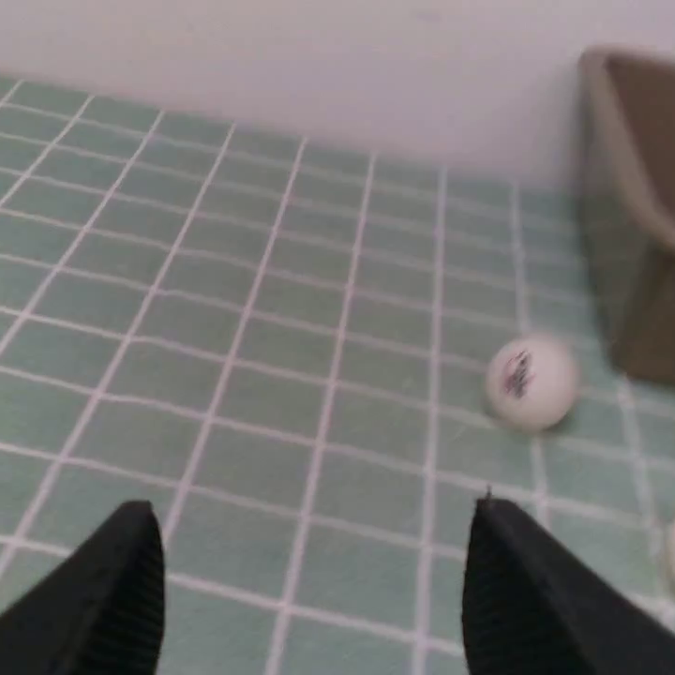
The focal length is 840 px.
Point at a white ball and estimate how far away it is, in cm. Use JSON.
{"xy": [532, 382], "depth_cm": 36.3}
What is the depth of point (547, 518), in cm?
34.7
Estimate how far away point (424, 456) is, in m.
0.36
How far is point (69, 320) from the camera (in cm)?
38.4
